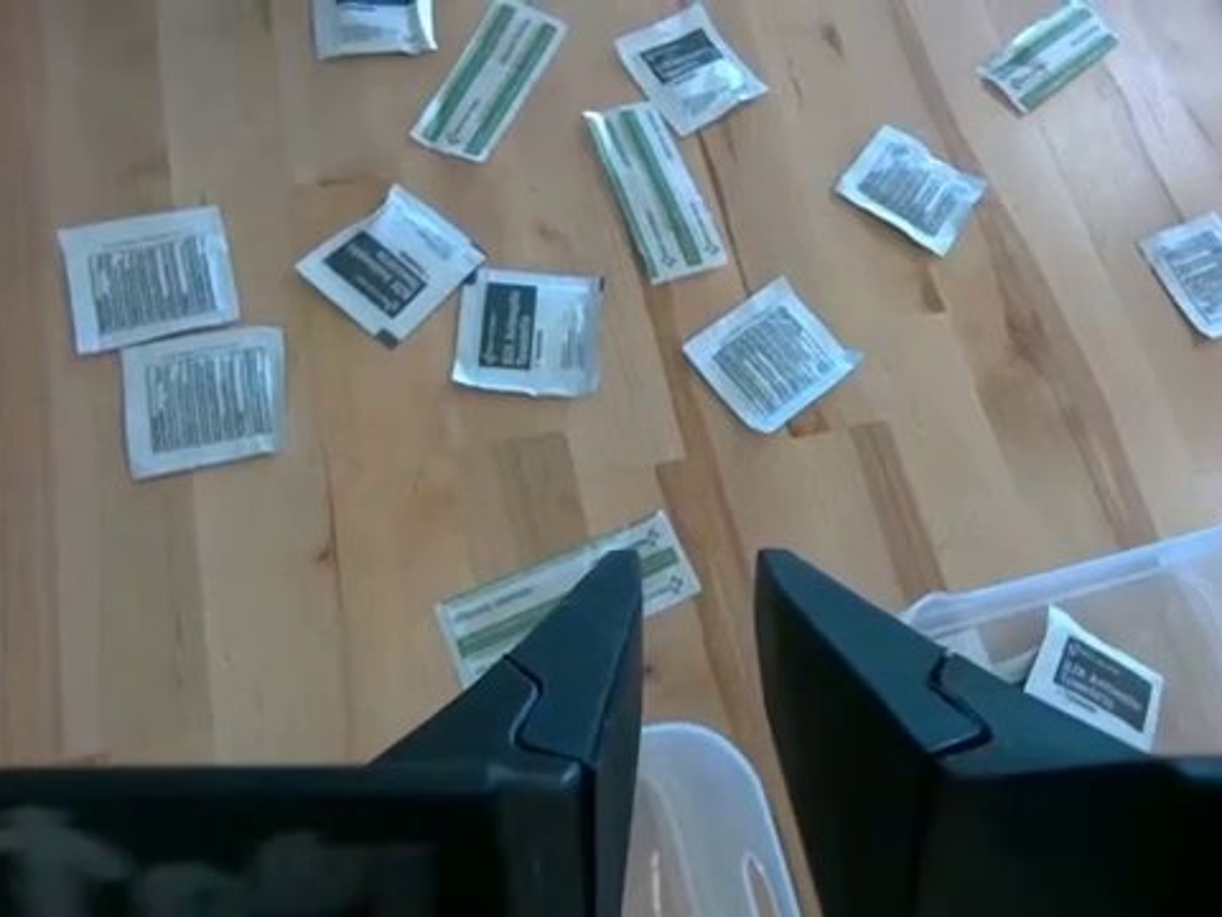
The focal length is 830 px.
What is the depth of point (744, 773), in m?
0.209
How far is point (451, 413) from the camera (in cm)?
31.2
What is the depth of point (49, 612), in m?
0.269
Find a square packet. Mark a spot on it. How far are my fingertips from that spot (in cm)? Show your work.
Where the fingertips would meet: at (717, 592), depth ≈ 10.9 cm
Square packet: at (530, 314), depth ≈ 32.9 cm
Forward = object depth - fingertip depth = 32.9 - 10.9 = 22.0 cm
Right of the fingertips ≈ -5.3 cm
Down from the fingertips ≈ -7.3 cm
Total distance = √(forward² + right² + down²) = √(22.0² + (-5.3)² + (-7.3)²) = 23.8 cm
